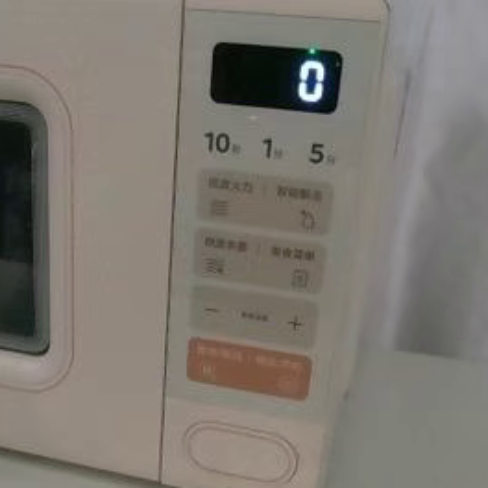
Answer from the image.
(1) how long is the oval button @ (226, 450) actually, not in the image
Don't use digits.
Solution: Six centimetres.
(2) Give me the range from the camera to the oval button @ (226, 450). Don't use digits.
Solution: Thirty-six centimetres.
